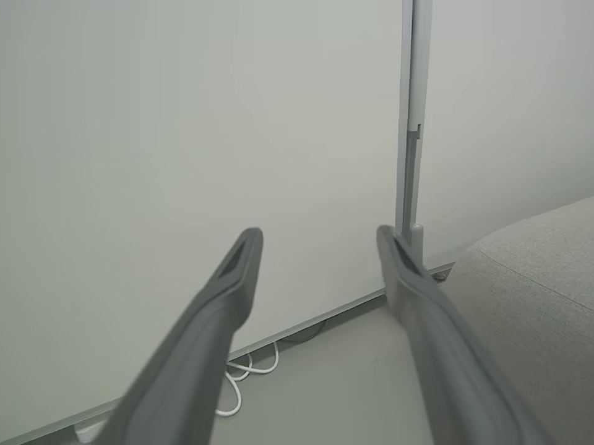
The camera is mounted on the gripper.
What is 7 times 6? 7 times 6 is 42.
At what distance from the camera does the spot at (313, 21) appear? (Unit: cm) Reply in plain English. Its depth is about 51.0 centimeters.
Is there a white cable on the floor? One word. Yes
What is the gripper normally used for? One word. Grasping
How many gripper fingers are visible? There are two gripper fingers.
